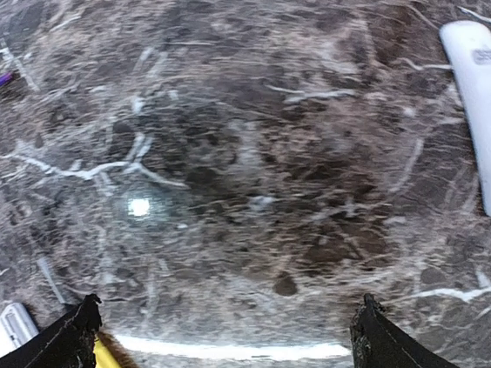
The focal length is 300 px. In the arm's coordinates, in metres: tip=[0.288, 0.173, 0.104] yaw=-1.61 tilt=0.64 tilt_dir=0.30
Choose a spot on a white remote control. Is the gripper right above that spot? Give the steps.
White remote control: pixel (467, 38)
Going straight down, the gripper lands at: (260, 276)
Gap right in the image: about 0.160 m
Gap up in the image: about 0.153 m
Image right, in the arm's axes = (cos(yaw), sin(yaw)) = (cos(-1.61), sin(-1.61)) = (-0.039, -0.999)
Image up, in the arm's axes = (-sin(yaw), cos(yaw)) = (0.999, -0.039)
Move = gap right * image right + gap up * image up = 0.160 * (-0.039, -0.999) + 0.153 * (0.999, -0.039) = (0.147, -0.166) m
Target = tip + move = (0.288, 0.173) + (0.147, -0.166) = (0.435, 0.007) m
Distance to move = sqrt(0.147^2 + (-0.166)^2) = 0.222 m
Lined up (within 0.02 m)? 0.222 >= 0.02, so no
